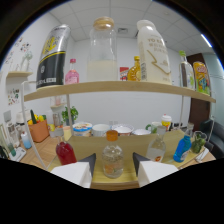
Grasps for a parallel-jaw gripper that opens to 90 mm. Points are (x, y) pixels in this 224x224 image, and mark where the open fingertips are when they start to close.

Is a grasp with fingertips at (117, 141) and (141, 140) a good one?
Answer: No

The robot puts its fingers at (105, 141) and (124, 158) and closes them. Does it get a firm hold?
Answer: Yes

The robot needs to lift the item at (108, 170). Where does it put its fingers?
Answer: [[97, 150], [126, 149]]

